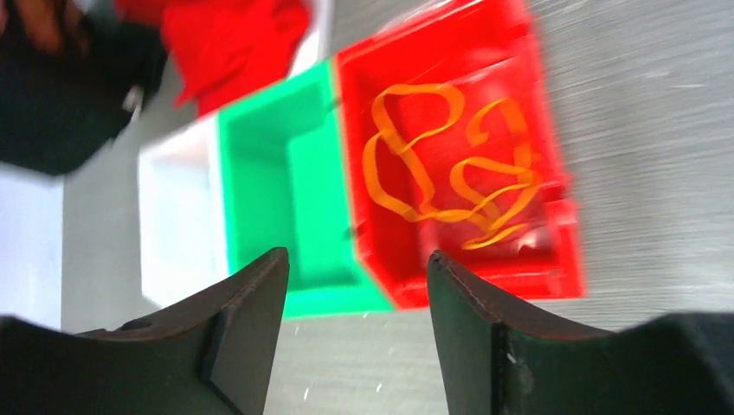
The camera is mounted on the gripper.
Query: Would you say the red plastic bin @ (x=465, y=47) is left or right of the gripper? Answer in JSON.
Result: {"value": "right"}
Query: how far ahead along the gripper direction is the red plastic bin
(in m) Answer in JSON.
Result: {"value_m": 0.158}
